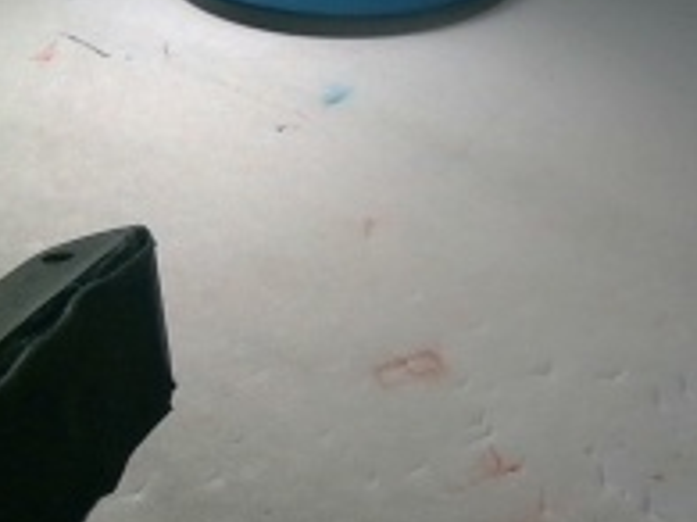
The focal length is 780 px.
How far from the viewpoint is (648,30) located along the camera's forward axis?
264mm

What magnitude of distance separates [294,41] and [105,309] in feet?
0.652

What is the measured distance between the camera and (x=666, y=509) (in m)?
0.134

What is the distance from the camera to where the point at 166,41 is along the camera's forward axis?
267 mm

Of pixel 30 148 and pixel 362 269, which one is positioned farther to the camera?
pixel 30 148

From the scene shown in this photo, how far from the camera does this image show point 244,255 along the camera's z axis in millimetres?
190

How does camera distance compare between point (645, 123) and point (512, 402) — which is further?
point (645, 123)

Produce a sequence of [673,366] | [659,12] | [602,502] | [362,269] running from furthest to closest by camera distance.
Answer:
1. [659,12]
2. [362,269]
3. [673,366]
4. [602,502]

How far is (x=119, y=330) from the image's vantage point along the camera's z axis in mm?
84

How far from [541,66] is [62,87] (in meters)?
0.148

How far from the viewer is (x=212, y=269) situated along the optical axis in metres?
0.187

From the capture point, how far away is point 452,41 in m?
0.262

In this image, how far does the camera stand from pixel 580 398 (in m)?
0.153

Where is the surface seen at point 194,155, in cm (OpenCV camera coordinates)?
(-4.0, -2.9, 22.0)

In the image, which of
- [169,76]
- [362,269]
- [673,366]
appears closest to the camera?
[673,366]

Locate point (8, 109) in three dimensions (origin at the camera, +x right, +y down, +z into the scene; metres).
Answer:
(-0.096, -0.044, 0.241)

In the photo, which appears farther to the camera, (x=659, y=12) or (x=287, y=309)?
(x=659, y=12)

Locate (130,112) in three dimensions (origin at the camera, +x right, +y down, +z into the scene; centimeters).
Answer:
(-6.2, -4.3, 23.7)

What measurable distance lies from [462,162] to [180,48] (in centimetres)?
10.9

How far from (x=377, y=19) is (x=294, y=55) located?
0.036m

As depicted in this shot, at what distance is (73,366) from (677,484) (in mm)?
109

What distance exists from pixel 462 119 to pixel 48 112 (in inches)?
4.69

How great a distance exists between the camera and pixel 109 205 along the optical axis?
206 millimetres
